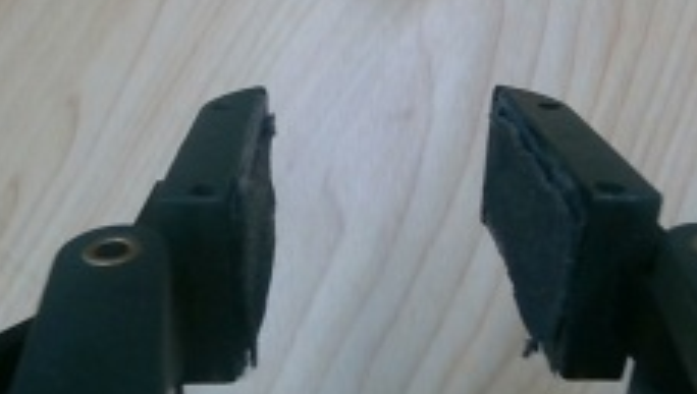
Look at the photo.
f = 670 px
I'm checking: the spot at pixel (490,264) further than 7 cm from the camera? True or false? true
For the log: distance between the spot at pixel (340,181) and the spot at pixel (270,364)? The distance is about 5.3 cm.
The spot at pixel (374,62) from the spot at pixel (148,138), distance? Close to 7.6 cm.
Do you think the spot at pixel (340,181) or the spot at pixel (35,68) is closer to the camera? I'd say the spot at pixel (340,181).
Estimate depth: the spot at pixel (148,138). Somewhere near 20.9 cm.
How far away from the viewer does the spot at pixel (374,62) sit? I'd estimate 19.7 cm.
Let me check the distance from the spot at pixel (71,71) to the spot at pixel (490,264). Roughly 15.6 cm.
